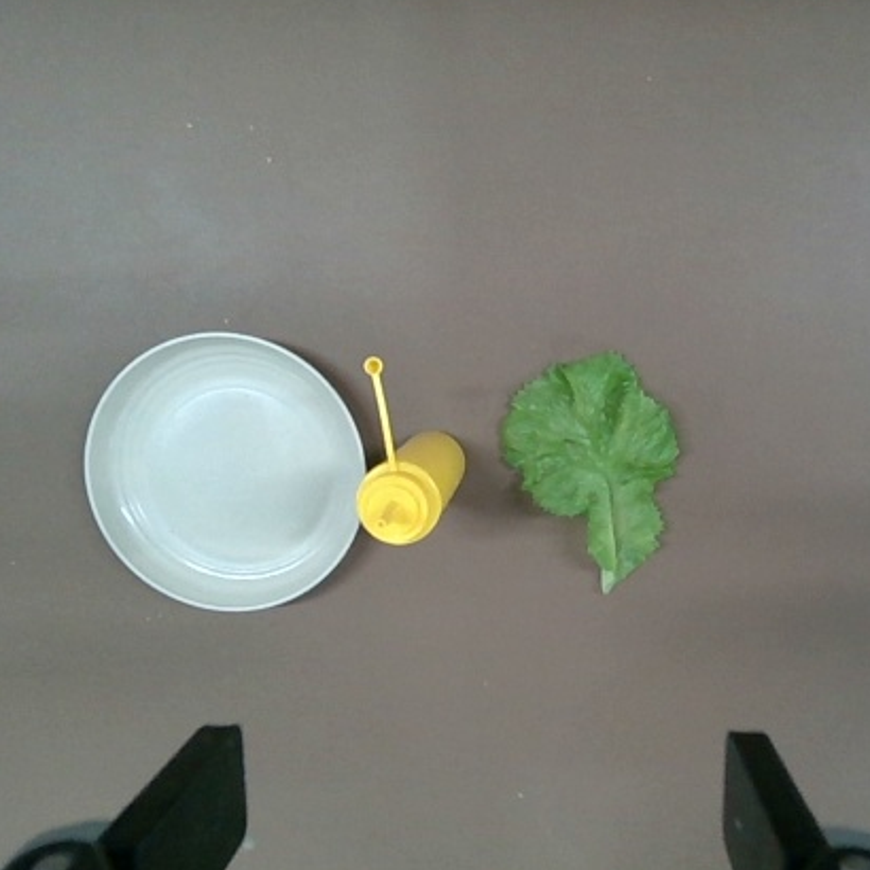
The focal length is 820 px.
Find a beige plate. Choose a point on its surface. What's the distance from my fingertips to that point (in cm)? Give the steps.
Where the fingertips would meet: pixel (492, 750), depth ~ 16.4 cm
Beige plate: pixel (221, 470), depth ~ 59.0 cm
Ahead = object depth - fingertip depth = 59.0 - 16.4 = 42.6 cm
Right of the fingertips ~ -22.3 cm
Down from the fingertips ~ -4.6 cm
Total distance = sqrt(ahead**2 + right**2 + down**2) = sqrt(42.6**2 + (-22.3)**2 + (-4.6)**2) = 48.3 cm
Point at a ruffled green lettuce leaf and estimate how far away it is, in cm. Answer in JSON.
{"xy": [593, 448], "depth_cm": 57.4}
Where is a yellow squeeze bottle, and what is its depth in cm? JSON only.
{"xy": [412, 489], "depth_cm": 44.4}
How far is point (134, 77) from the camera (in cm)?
55.3
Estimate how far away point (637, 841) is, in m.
0.64
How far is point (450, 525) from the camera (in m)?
0.60
